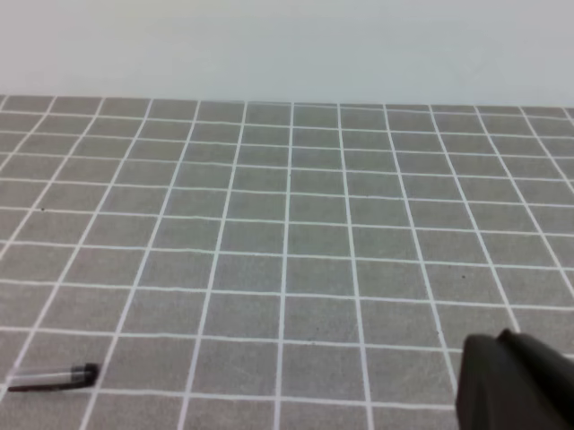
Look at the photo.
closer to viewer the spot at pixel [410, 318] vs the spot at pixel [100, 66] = the spot at pixel [410, 318]
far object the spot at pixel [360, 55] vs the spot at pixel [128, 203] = the spot at pixel [360, 55]
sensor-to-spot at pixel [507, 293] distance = 36.2 cm
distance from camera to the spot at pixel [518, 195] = 45.5 cm
